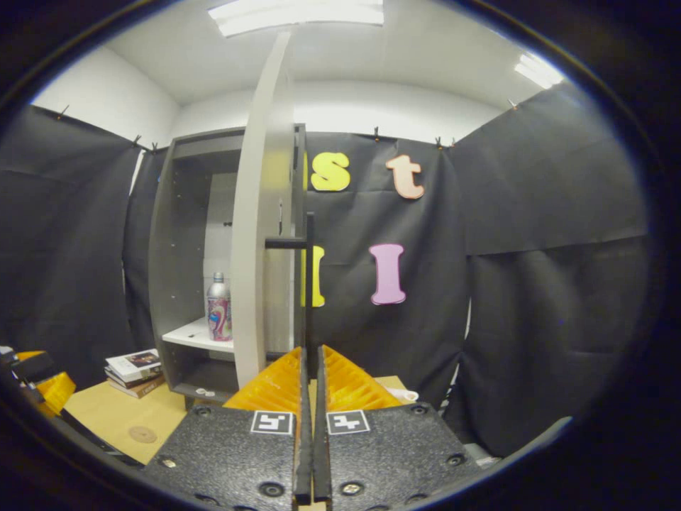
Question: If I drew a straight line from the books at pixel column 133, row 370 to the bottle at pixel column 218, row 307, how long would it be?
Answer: Close to 56.2 centimeters.

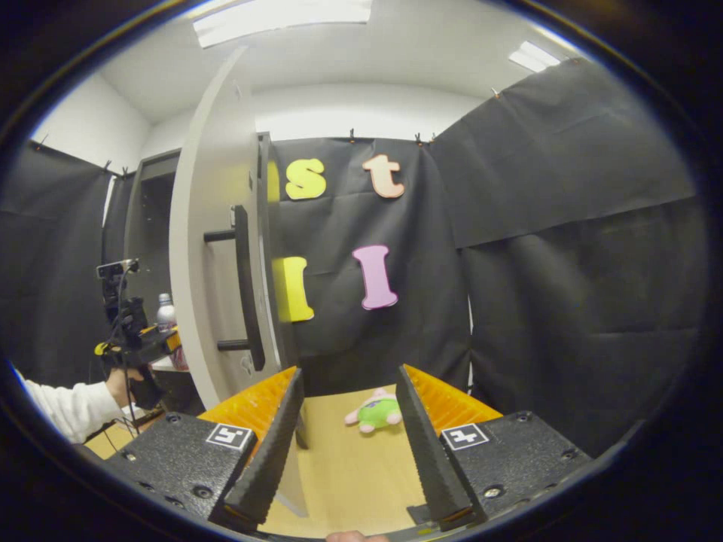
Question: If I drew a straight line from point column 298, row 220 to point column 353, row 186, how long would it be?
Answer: Close to 32.6 centimeters.

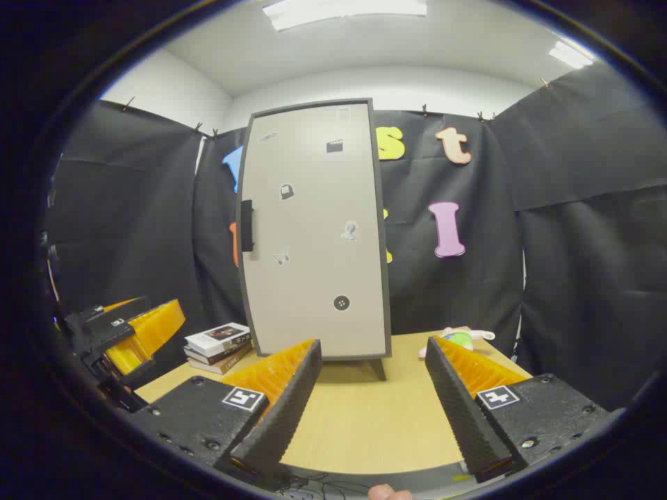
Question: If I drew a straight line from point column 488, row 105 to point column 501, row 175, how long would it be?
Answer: Close to 75.3 centimeters.

